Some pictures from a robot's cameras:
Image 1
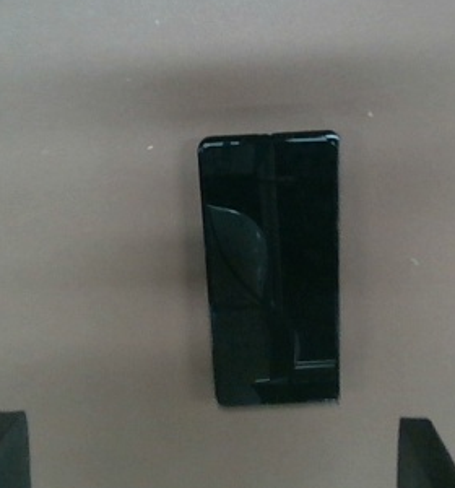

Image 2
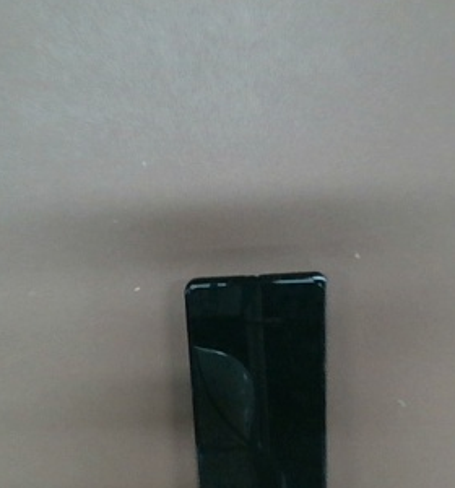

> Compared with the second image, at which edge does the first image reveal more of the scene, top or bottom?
bottom
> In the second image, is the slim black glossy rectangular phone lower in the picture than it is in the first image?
yes
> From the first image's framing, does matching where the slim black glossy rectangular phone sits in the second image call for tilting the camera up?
yes
